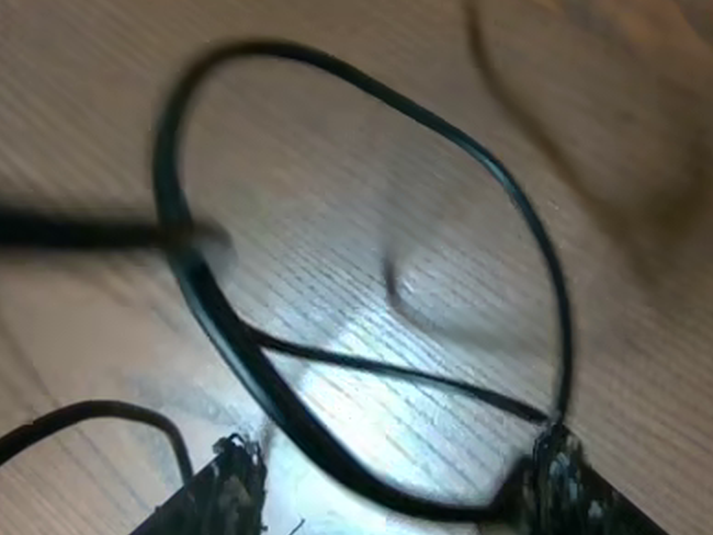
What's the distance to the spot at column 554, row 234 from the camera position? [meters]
approximately 0.200 meters
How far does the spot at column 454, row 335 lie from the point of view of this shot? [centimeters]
approximately 21.5 centimeters
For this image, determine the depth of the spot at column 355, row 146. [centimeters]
approximately 22.2 centimeters
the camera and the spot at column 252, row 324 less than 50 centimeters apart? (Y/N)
Y
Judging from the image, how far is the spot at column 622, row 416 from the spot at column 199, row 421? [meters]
approximately 0.169 meters
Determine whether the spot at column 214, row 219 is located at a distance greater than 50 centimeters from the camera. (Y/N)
N
